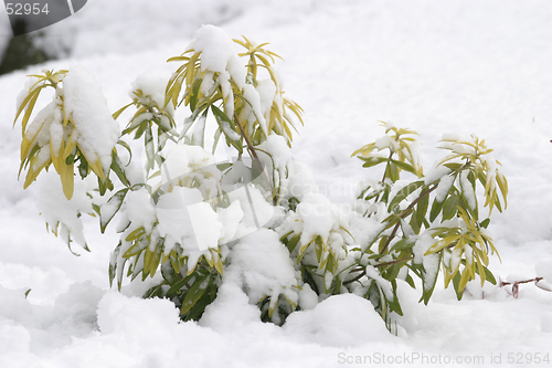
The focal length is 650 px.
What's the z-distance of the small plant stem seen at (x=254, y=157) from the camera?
Roughly 95.6 cm.
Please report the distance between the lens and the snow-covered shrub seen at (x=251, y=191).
96.6 cm or so.
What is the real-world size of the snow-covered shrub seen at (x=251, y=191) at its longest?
I'd say 70.1 cm.
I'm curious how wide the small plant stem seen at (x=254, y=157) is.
That'd be about 0.8 cm.
